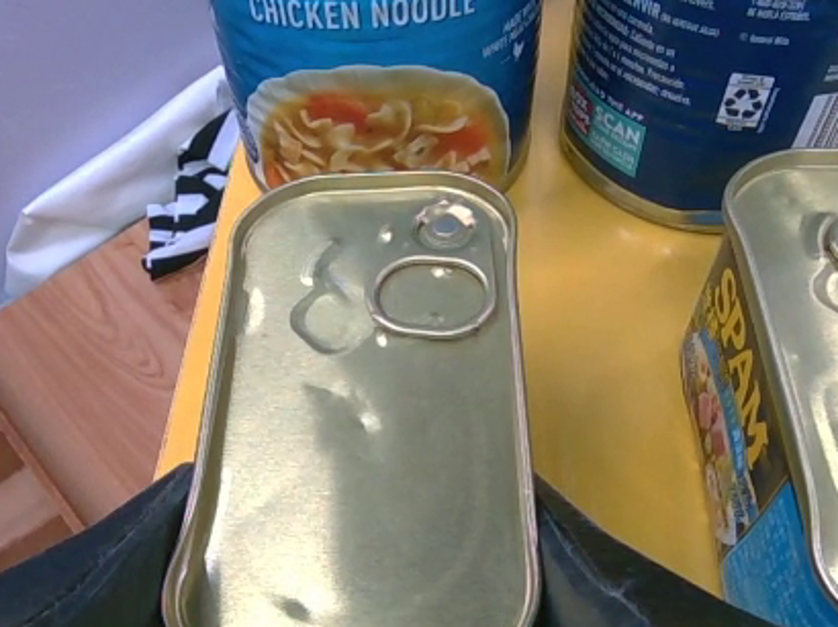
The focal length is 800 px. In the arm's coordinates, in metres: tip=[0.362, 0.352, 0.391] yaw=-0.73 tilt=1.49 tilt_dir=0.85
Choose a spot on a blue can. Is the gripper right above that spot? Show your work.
Blue can: at (381, 19)
Spot straight below the gripper: (356, 487)
Gap right in the picture ≈ 0.006 m
Gap up in the picture ≈ 0.086 m
Picture right, in the arm's axes = (cos(yaw), sin(yaw)) = (cos(-0.73), sin(-0.73)) = (0.745, -0.667)
Picture up, in the arm's axes = (-sin(yaw), cos(yaw)) = (0.667, 0.745)
Move = gap right × picture right + gap up × picture up = 0.006 × (0.745, -0.667) + 0.086 × (0.667, 0.745) = (0.062, 0.060) m
New position = tip + move = (0.362, 0.352) + (0.062, 0.060) = (0.424, 0.412) m
Length of the move = √(0.062² + 0.060²) = 0.086 m
Lined up (within 0.02 m)? 0.086 ≥ 0.02, so no
